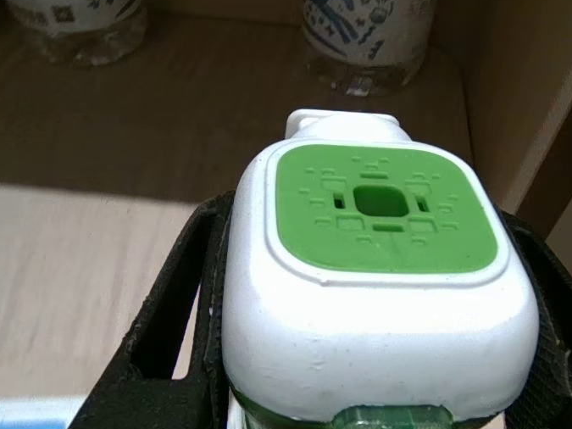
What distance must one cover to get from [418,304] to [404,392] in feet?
0.039

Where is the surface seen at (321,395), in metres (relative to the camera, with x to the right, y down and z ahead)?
(0.005, 0.024, 0.071)

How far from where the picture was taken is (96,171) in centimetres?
26.3

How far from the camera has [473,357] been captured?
7.1 cm

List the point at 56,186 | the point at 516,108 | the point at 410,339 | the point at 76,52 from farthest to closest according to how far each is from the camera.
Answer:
the point at 76,52 > the point at 56,186 > the point at 516,108 > the point at 410,339

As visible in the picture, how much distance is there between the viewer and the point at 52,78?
31.1cm

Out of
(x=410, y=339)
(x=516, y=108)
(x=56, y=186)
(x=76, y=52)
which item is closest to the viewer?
(x=410, y=339)

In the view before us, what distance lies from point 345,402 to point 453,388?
1.5cm

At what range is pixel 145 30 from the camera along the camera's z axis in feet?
1.072

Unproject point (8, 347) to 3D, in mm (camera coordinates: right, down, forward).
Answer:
(-101, 49, 204)

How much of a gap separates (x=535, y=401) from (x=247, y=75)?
10.35 inches

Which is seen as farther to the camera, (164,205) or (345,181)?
(164,205)

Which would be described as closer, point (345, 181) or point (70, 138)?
point (345, 181)

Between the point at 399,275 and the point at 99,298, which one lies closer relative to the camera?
the point at 399,275

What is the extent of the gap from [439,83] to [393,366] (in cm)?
26.6

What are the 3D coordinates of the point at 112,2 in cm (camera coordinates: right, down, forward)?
(-8.9, -10.9, 29.3)

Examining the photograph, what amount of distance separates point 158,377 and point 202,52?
272 millimetres

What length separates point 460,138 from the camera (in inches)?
11.09

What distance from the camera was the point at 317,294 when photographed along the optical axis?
7.2cm

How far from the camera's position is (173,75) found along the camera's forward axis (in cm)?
31.3

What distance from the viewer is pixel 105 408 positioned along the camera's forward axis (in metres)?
0.071

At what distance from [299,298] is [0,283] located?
19.0 centimetres

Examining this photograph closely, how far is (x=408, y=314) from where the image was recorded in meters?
0.071
